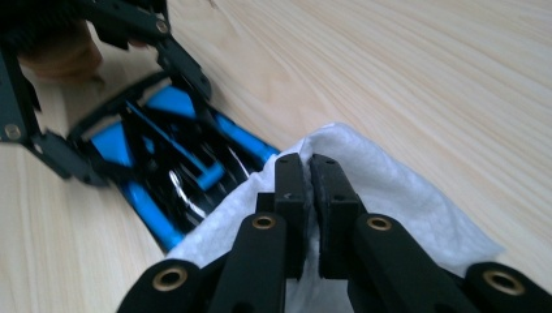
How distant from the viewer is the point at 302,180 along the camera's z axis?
0.080 meters

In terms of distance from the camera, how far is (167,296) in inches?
1.96

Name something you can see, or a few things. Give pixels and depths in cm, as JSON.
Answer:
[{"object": "wipe", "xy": [397, 196], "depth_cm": 10.1}]

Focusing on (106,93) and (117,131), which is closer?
(117,131)

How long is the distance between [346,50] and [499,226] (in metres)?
0.142

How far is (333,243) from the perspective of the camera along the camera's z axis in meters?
0.071

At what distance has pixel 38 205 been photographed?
0.524ft

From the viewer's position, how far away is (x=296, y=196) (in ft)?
0.235

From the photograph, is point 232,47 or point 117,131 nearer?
point 117,131

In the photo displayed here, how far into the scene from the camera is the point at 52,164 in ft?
0.451

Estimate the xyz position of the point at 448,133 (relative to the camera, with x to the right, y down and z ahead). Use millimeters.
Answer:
(92, -12, 149)

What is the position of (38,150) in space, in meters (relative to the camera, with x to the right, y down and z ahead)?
(-0.118, -0.003, 0.139)

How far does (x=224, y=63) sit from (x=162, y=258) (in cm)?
14.5

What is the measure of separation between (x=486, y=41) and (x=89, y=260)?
0.269 metres

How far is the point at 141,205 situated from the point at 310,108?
0.107 meters

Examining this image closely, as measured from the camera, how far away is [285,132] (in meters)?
0.166

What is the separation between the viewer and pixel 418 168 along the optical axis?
5.50 inches

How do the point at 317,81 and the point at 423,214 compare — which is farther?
the point at 317,81
